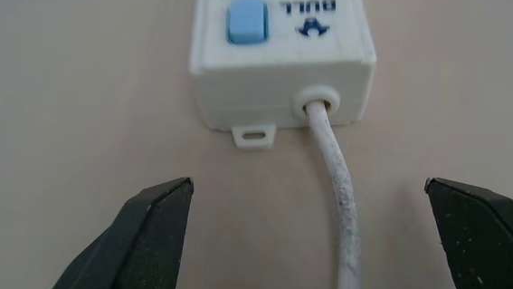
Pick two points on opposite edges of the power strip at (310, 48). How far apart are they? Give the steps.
True size ~ 5.7 cm
Edge pixels: (192, 48), (374, 48)
Size in pixels = 374 - 192 = 182 px
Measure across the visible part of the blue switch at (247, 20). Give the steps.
True size ~ 1.2 cm
Edge pixels: (228, 20), (267, 20)
Size in pixels = 267 - 228 = 39 px
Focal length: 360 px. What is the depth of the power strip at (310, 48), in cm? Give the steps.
Distance from the camera = focal length * true size / size in pixels = 360 * 5.7 / 182 = 11.3 cm
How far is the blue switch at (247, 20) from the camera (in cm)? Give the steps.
Distance from the camera = focal length * true size / size in pixels = 360 * 1.2 / 39 = 11.1 cm
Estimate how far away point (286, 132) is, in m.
0.136
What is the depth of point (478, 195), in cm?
7.9
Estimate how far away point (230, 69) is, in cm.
11.0
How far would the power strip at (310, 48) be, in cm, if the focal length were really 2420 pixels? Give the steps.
Distance from the camera = focal length * true size / size in pixels = 2420 * 5.7 / 182 = 75.8 cm
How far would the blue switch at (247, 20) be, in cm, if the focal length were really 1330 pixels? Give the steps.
Distance from the camera = focal length * true size / size in pixels = 1330 * 1.2 / 39 = 40.9 cm
